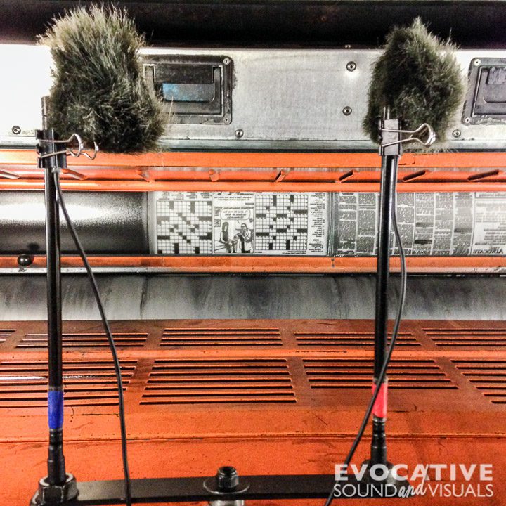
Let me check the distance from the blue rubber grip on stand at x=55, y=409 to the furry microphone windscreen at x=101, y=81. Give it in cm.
~17.7 centimeters
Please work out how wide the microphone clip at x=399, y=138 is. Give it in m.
~0.019 meters
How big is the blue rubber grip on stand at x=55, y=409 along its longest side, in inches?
~0.8 inches
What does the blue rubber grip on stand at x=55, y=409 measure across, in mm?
~8 millimeters
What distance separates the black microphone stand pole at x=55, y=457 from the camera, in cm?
~35.4 centimeters
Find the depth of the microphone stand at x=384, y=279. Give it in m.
~0.375 meters
